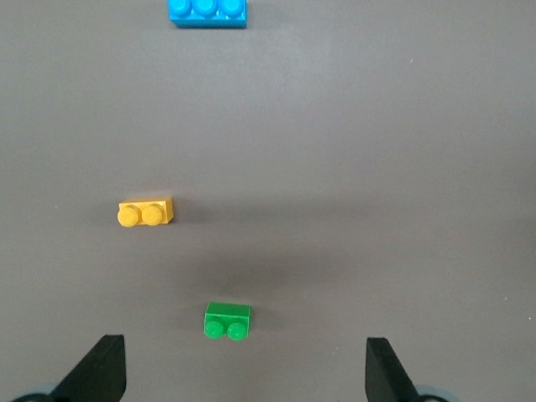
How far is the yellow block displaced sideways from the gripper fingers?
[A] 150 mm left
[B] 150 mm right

A

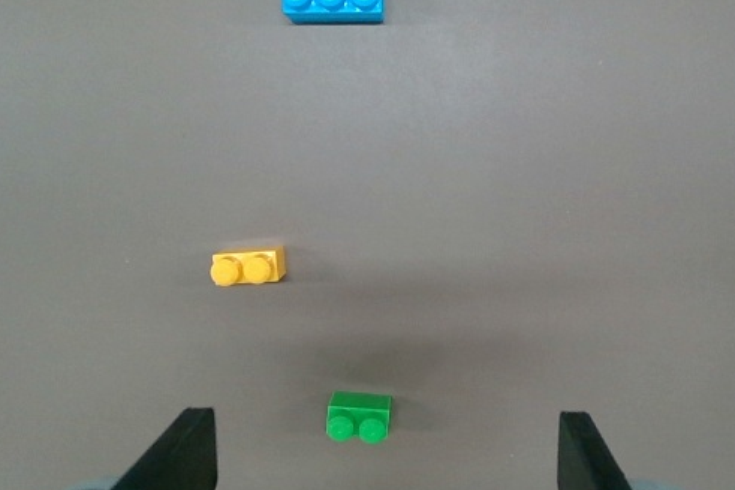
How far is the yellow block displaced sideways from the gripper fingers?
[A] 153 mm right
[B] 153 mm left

B

